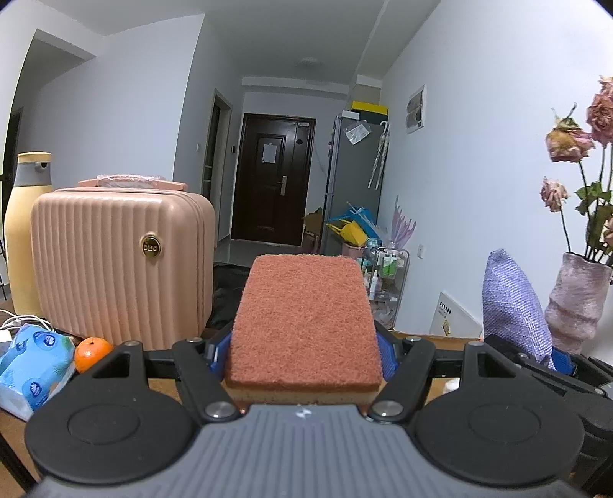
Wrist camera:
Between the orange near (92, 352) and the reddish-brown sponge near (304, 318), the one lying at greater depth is the orange.
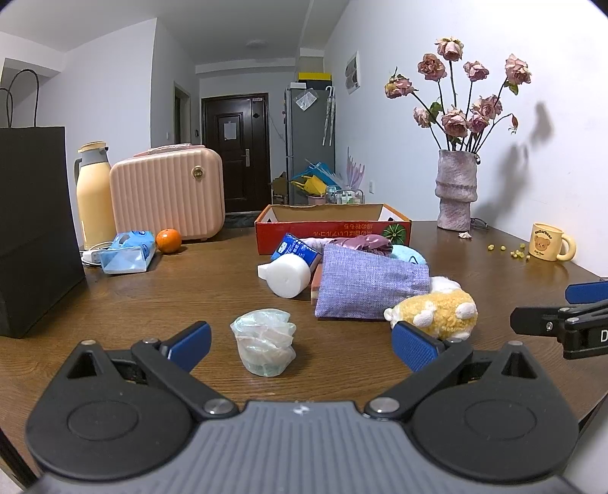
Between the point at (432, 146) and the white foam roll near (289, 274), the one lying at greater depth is the point at (432, 146).
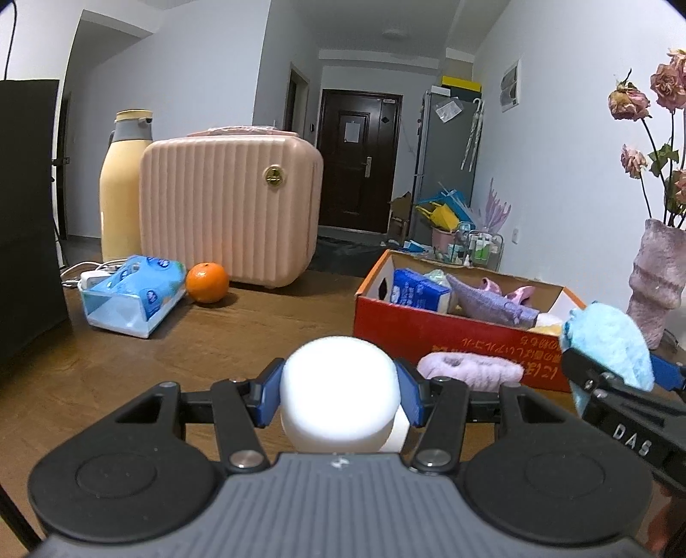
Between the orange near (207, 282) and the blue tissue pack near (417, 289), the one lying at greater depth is the orange.
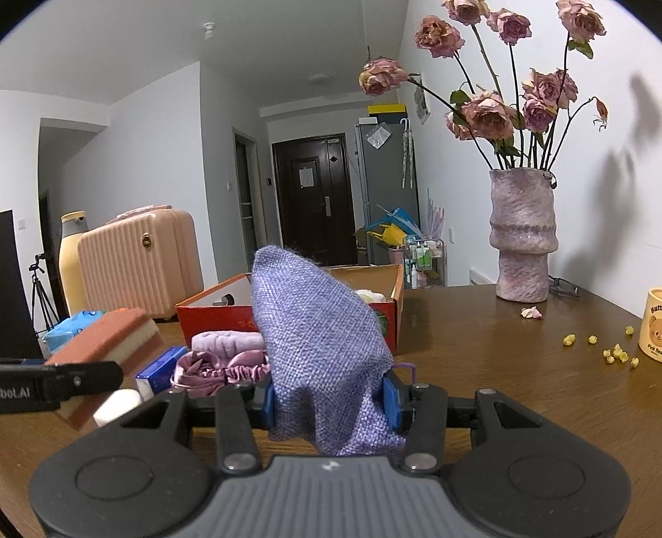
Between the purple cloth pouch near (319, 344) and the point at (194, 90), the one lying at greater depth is the point at (194, 90).
